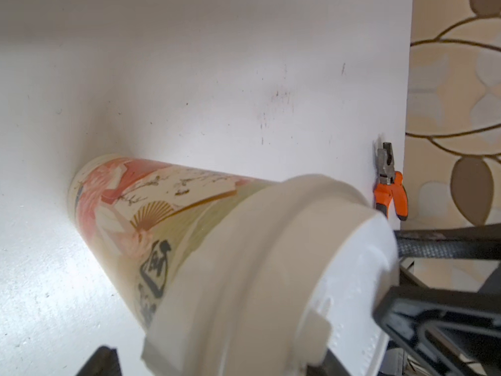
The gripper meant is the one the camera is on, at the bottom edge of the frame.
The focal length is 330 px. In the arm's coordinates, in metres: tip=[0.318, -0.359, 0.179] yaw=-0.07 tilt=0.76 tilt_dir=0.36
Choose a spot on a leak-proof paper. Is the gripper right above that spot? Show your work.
Leak-proof paper: pixel (167, 344)
Going straight down, the gripper lands at: (213, 363)
Gap right in the picture ≈ -0.012 m
Gap up in the picture ≈ 0.007 m
Picture right, in the arm's axes = (cos(yaw), sin(yaw)) = (cos(-0.07), sin(-0.07)) = (0.998, -0.070)
Picture up, in the arm's axes = (-sin(yaw), cos(yaw)) = (0.070, 0.998)
Move = gap right × picture right + gap up × picture up = -0.012 × (0.998, -0.070) + 0.007 × (0.070, 0.998) = (-0.011, 0.008) m
New position = tip + move = (0.318, -0.359) + (-0.011, 0.008) = (0.307, -0.351) m
Distance to move = √((-0.011)² + 0.008²) = 0.014 m
Lined up (within 0.02 m)? 0.014 < 0.02, so yes
